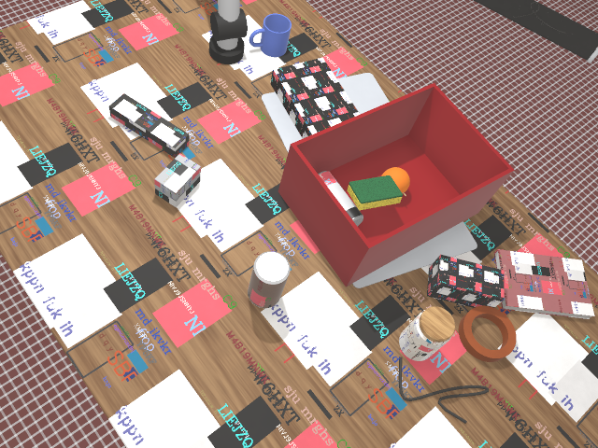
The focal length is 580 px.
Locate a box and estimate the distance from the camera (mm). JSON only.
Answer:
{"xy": [465, 283], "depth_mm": 1165}

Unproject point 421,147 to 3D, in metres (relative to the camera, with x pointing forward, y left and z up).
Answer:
(1.400, -0.292, 0.181)

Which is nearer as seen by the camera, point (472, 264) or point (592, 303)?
point (472, 264)

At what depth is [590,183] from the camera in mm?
2389

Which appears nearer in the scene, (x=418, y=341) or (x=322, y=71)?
(x=418, y=341)

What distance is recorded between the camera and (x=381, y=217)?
1288 mm

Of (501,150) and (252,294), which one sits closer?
(252,294)

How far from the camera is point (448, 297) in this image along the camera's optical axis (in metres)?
1.198

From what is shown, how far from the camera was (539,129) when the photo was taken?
8.184 feet

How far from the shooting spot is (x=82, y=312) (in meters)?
1.068

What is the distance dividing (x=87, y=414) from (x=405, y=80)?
179.0 centimetres

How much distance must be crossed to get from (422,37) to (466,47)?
0.678 feet

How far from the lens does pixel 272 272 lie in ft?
3.418

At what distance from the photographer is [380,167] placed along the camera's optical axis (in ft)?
4.451

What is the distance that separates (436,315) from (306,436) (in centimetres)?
31.6

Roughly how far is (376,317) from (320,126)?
44.9cm

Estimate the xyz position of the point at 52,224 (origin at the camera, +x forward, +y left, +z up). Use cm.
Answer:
(114.5, 49.0, -0.1)

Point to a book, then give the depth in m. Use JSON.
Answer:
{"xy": [544, 285], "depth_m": 1.253}

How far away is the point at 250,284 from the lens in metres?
1.092
